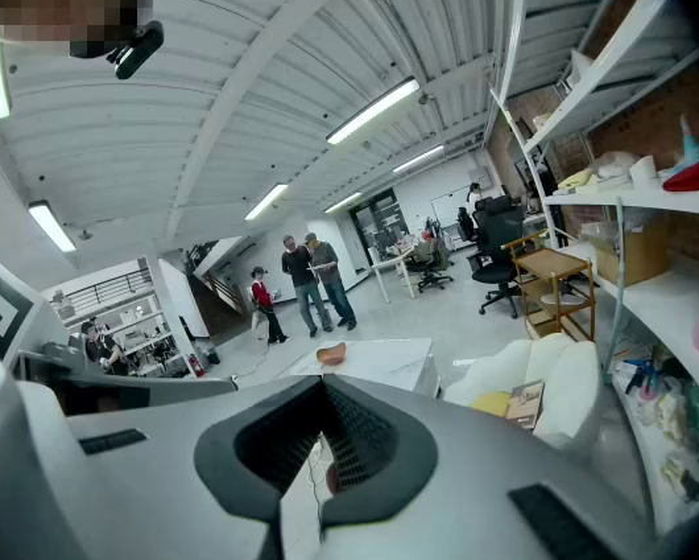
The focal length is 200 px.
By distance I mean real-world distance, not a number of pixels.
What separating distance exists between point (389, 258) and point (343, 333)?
166.6 cm

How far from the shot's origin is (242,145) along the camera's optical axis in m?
1.988

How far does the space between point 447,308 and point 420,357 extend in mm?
1703

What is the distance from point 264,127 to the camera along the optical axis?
1.875 m

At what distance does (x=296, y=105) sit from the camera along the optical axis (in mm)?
1743

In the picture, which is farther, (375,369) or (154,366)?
(154,366)

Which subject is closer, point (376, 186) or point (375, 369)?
point (375, 369)

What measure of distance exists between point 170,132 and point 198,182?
1.083m

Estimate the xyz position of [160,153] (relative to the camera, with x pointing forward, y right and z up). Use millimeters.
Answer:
(1331, -1949, 1352)

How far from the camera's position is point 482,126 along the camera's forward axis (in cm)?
350.8

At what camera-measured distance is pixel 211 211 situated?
3157 mm

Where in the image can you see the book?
[526, 403]

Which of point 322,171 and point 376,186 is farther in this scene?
point 376,186

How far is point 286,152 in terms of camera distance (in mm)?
2595

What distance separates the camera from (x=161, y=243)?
115.69 inches

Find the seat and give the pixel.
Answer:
(569, 385)

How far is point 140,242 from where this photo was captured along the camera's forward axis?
2552 millimetres

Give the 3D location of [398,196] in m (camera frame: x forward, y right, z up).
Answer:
(5.423, 1.439, 2.365)

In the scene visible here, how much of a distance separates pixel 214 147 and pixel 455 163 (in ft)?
18.341
